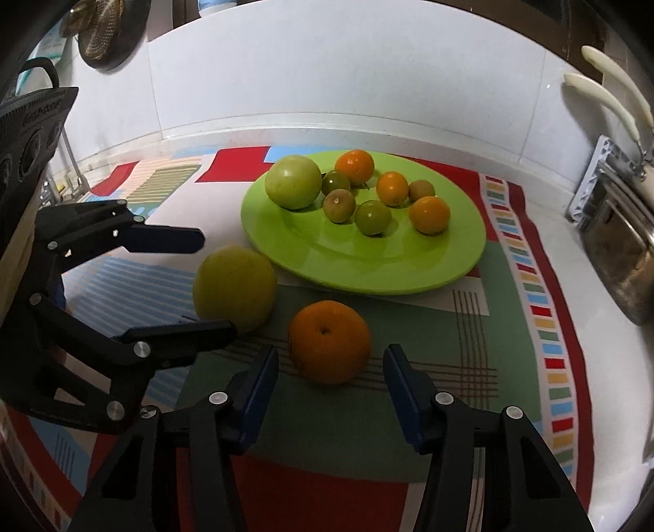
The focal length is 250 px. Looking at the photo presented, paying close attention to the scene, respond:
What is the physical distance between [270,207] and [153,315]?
133mm

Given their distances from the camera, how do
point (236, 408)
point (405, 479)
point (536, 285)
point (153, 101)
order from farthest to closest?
point (153, 101), point (536, 285), point (405, 479), point (236, 408)

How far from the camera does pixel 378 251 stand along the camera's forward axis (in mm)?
188

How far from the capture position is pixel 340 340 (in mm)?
111

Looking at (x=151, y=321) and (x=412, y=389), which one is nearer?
(x=412, y=389)

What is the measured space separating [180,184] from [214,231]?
14.5 centimetres

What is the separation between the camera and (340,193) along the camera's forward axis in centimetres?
19.6

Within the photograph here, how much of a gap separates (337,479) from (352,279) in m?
0.114

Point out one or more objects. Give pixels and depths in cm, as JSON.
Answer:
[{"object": "orange", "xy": [329, 342], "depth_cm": 11.0}, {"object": "pale green apple-like fruit", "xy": [293, 181], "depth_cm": 19.3}, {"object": "white tiled wall", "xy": [327, 73], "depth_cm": 24.0}, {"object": "patterned mat", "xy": [367, 471], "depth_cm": 9.7}, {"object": "green plate", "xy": [449, 266], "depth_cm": 16.3}]

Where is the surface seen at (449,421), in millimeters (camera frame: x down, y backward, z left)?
(42, -61, -36)

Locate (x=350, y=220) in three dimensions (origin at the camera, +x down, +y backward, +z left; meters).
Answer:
(-0.052, -0.212, -0.017)

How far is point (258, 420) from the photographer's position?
0.079 meters

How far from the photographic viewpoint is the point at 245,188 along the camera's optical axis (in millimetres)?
262

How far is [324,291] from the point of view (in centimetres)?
16.8

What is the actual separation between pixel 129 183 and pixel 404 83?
1.479 feet

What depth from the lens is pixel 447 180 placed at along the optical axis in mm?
244

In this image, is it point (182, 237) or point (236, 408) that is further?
point (182, 237)

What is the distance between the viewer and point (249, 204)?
0.206 meters
